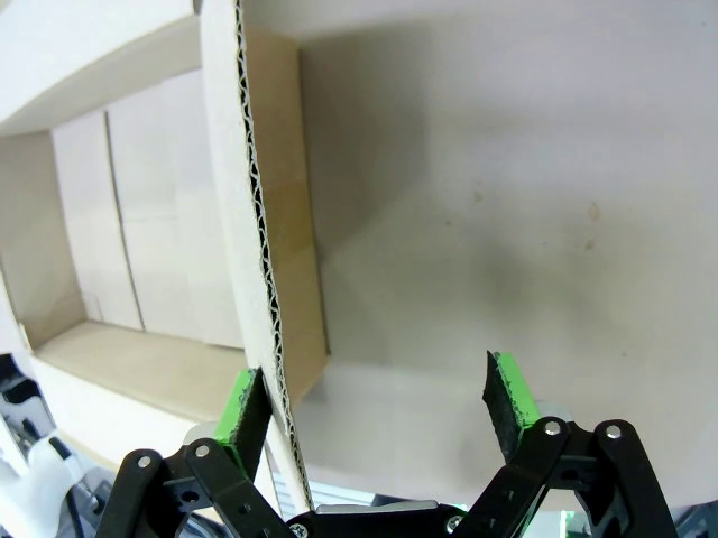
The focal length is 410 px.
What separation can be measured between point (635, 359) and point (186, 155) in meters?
0.391

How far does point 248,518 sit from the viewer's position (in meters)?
0.070

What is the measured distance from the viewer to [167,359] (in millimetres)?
337

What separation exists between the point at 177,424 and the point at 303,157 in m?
0.206

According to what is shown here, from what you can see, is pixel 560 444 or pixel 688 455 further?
pixel 688 455

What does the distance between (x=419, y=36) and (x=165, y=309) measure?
0.342m

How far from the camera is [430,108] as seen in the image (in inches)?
9.72

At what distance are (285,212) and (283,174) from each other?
2.5 cm

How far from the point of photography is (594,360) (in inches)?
10.07

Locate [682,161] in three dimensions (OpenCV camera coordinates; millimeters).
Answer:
(205, -73, 197)

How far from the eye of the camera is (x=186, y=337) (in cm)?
38.2

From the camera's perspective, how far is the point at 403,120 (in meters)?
0.255

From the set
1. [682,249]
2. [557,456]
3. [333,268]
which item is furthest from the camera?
[333,268]

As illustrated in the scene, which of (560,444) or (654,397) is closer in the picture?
(560,444)

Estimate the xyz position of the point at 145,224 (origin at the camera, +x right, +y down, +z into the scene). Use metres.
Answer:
(-0.216, -0.050, 0.359)

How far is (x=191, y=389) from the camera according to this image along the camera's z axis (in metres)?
0.285

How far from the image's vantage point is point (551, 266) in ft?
0.819

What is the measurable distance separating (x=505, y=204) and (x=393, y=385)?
16.5 centimetres

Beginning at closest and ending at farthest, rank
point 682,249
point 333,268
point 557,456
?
1. point 557,456
2. point 682,249
3. point 333,268

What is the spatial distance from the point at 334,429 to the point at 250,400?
24.9cm

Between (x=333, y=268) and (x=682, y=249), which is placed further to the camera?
(x=333, y=268)

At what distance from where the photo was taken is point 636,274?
0.229 meters

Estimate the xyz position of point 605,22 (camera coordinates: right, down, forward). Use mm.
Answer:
(152, -160, 189)
